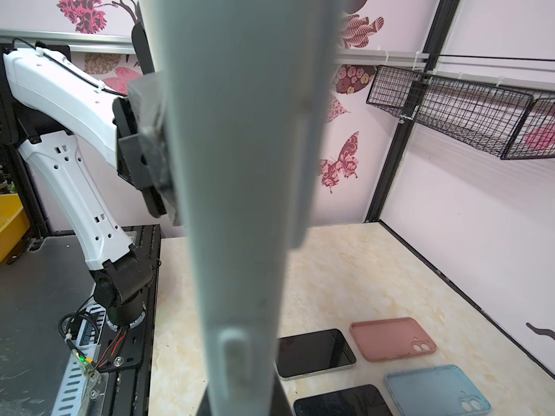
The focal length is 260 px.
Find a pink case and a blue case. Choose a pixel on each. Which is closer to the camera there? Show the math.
Pink case: at (392, 337), depth ≈ 51.3 cm
Blue case: at (436, 395), depth ≈ 43.2 cm
Compare the depths: 43.2 < 51.3
Answer: blue case
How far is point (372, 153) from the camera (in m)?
0.82
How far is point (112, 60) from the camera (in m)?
0.57
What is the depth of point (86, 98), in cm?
26.9
